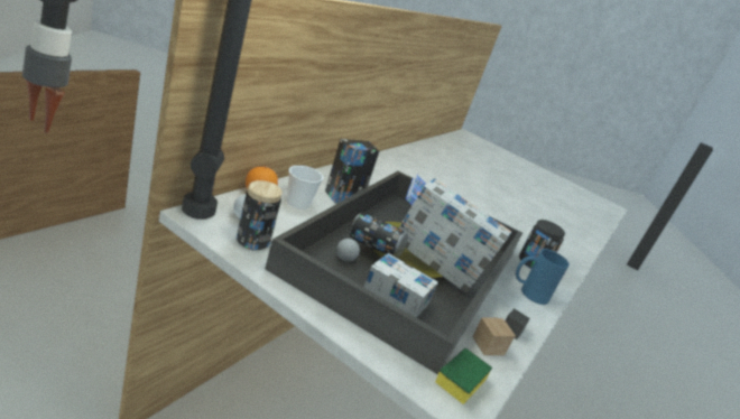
Where along the depth axis is the cup at (301, 188), counting from the camera? Answer: 1.30m
How long would a straight line from the box at (351, 168) to the can at (378, 235) be? Answer: 0.27m
Could you estimate how far point (561, 259) is from the camera? Answer: 1.28m
